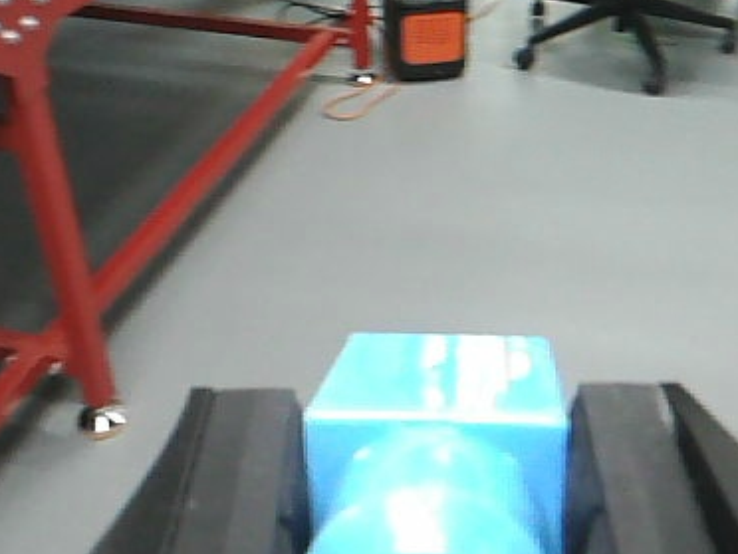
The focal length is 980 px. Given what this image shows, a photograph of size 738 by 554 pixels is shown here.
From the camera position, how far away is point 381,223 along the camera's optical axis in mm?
2122

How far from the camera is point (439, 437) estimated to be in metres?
0.104

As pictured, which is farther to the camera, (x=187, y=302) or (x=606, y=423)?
(x=187, y=302)

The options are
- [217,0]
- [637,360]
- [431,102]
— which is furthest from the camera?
[217,0]

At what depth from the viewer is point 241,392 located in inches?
4.41

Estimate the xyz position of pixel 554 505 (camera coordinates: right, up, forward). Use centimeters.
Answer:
(2.0, -2.4, 10.6)

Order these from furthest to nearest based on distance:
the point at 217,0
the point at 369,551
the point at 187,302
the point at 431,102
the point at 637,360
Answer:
the point at 217,0
the point at 431,102
the point at 187,302
the point at 637,360
the point at 369,551

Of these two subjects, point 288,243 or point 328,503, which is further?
point 288,243

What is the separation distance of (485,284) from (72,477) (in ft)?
2.651

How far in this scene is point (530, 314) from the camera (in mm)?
1848

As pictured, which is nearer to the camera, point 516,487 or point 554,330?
point 516,487

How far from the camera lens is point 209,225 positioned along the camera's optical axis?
7.064 ft

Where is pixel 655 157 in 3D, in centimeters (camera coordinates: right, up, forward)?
(67.0, 27.7, 227.9)

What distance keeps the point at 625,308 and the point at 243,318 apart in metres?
0.718

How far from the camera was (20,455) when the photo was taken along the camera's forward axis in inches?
65.31

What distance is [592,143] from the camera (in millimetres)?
2345

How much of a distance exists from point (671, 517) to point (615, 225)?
2039 mm

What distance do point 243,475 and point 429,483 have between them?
18 mm

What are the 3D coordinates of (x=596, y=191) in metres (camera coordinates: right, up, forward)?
(0.504, 0.188, 2.176)

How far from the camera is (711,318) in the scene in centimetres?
181.3

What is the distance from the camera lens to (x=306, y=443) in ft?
0.354

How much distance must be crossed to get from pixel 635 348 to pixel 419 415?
1723 mm

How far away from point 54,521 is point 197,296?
0.534 metres
